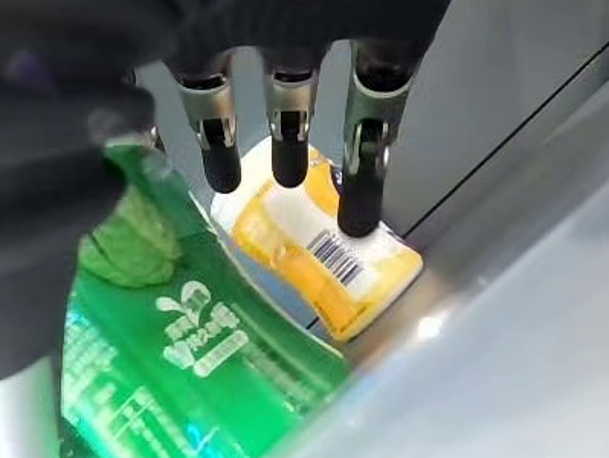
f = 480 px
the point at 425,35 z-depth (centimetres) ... 8.7
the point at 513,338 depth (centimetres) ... 9.6
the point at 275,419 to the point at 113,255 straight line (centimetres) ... 4.4
